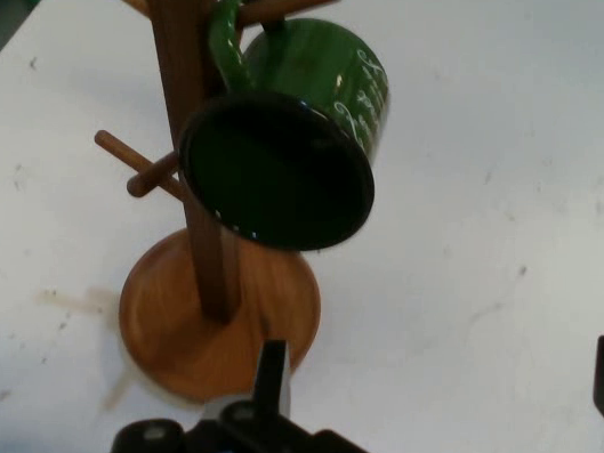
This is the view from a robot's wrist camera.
Q1. In this photo, does the mug tree at column 194, row 137 lie less than 10 centimetres from the point the shot was taken from? (yes/no)
A1. no

Q2. In this photo, does pixel column 353, row 298 lie less than 100 centimetres from the point the shot was taken from? (yes/no)
A2. yes

Q3. In this photo, does the green mug at column 292, row 160 lie less than 18 centimetres from the point the shot was taken from? (yes/no)
A3. no

Q4. In this photo, does pixel column 139, row 336 lie less than 120 centimetres from the point the shot was taken from? (yes/no)
A4. yes

Q5. In this photo, does pixel column 128, row 106 lie less than 40 centimetres from the point the shot was taken from? (yes/no)
A5. no

Q6. In this photo, does pixel column 534, row 290 lie less than 30 centimetres from the point the shot was taken from? (yes/no)
A6. no

Q7. I want the one farther from the camera, pixel column 411, row 258 or pixel column 58, row 447.
A7. Probably pixel column 411, row 258.

